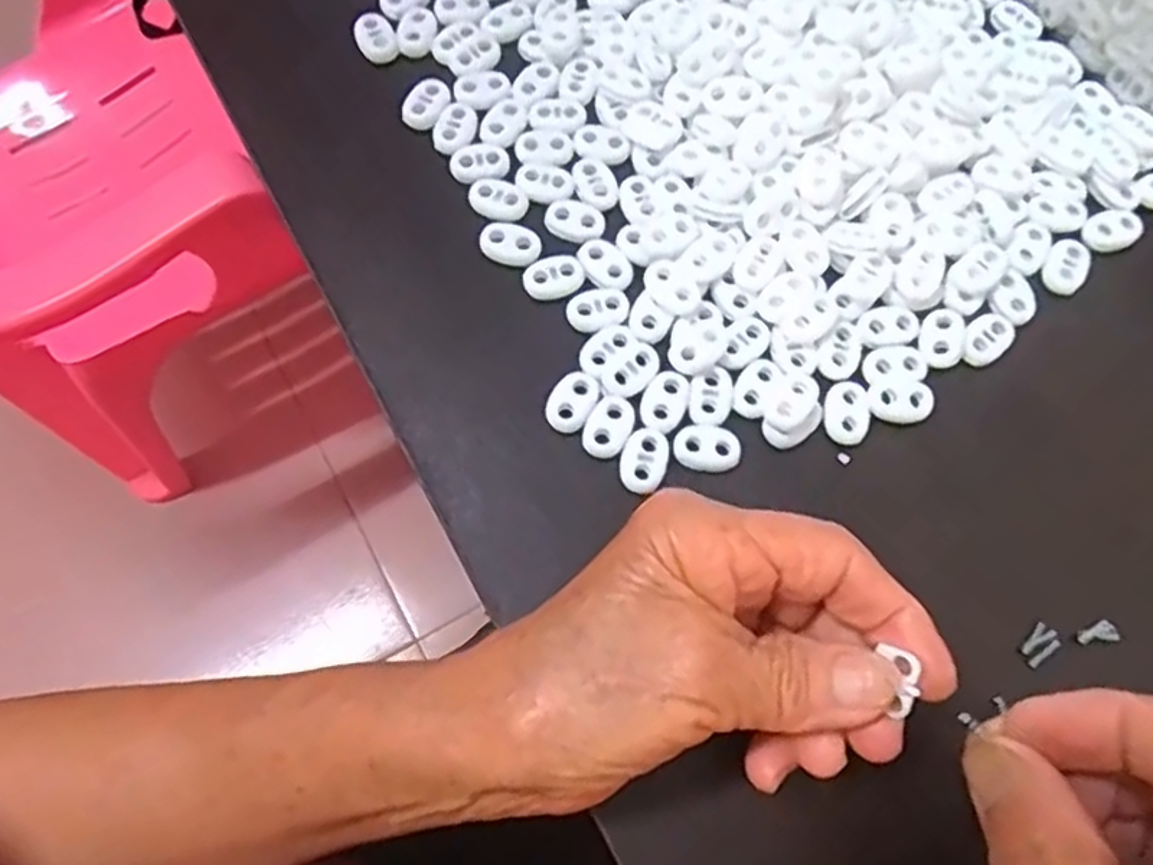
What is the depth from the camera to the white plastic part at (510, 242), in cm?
30.7
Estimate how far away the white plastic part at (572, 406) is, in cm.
28.6
